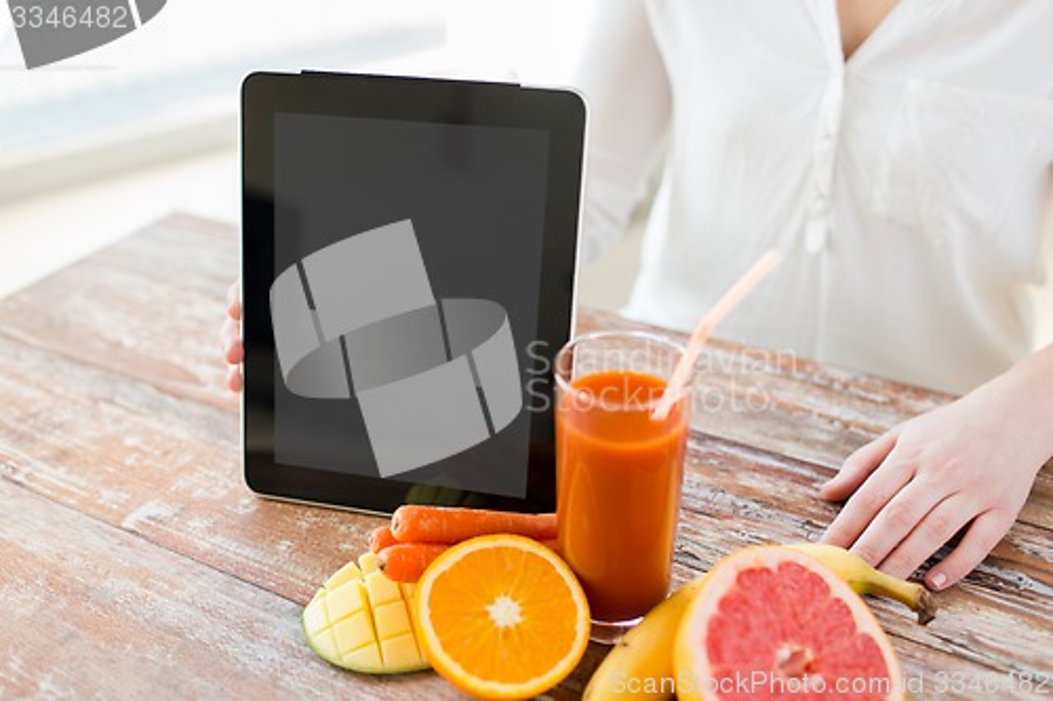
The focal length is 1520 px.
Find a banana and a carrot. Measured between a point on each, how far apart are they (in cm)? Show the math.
Banana: pixel (662, 624), depth ≈ 71.4 cm
Carrot: pixel (418, 558), depth ≈ 75.3 cm
Gap in the image plane ≈ 12.0 cm
Depth gap = 75.3 − 71.4 = 3.9 cm
Distance = √(gap in the image plane² + depth gap²) = √(12.0² + 3.9²) = 12.6 cm
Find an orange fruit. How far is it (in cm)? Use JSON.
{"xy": [502, 617], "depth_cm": 70.9}
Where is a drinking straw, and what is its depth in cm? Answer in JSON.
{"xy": [710, 327], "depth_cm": 69.1}
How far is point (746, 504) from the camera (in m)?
0.850
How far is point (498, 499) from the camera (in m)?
0.816
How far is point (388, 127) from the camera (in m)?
0.783
